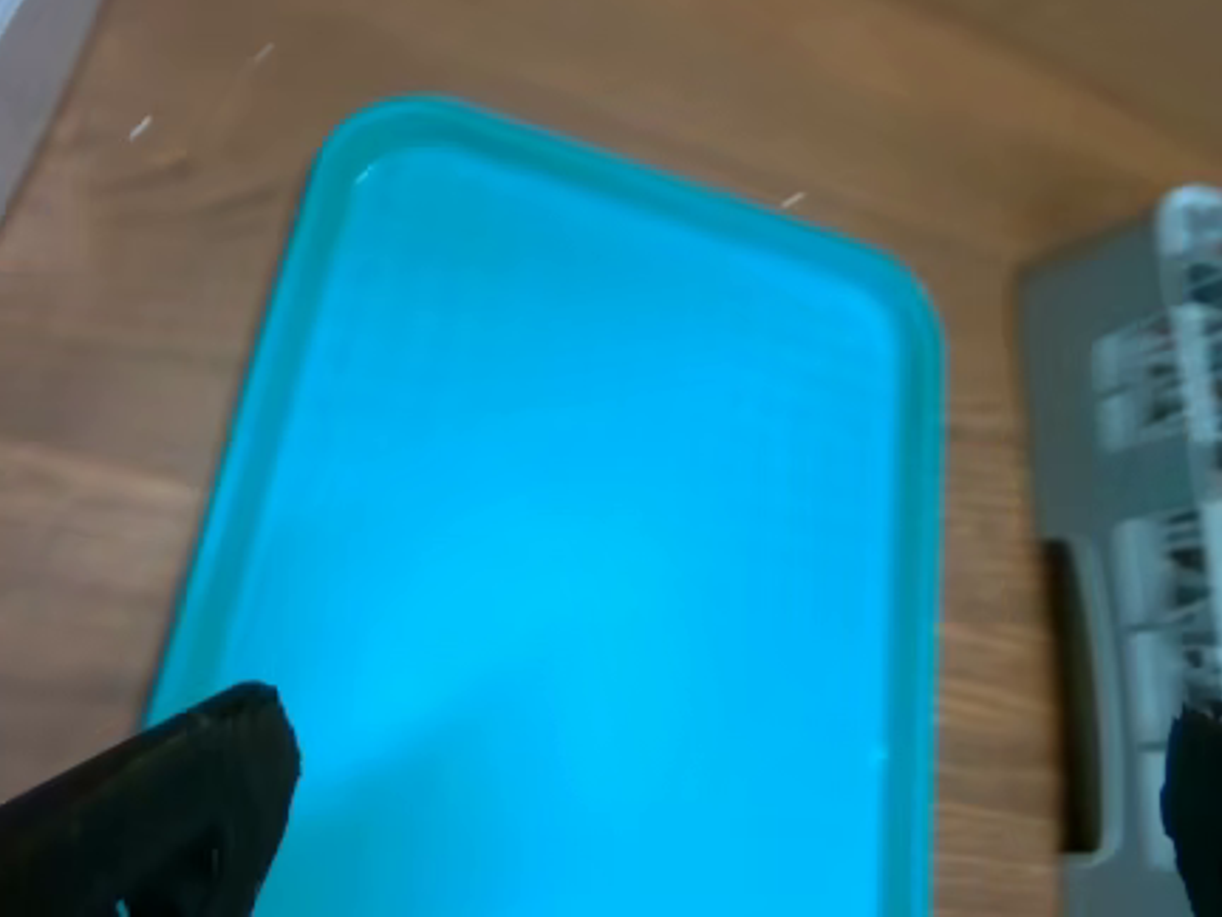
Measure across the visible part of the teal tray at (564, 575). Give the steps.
Real size ≈ 30.6 cm
Edge pixels: (210, 503), (937, 524)
Size in pixels = sqrt((937 - 210)^2 + (524 - 503)^2) = 727 px
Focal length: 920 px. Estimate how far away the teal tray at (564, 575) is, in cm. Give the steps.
Distance = focal length * real size / size in pixels = 920 * 30.6 / 727 = 38.7 cm
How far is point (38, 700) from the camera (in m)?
0.286
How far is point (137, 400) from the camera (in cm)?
32.0
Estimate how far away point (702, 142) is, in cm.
46.1
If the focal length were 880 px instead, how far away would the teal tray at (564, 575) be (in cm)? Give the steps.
Distance = focal length * real size / size in pixels = 880 * 30.6 / 727 = 37.0 cm
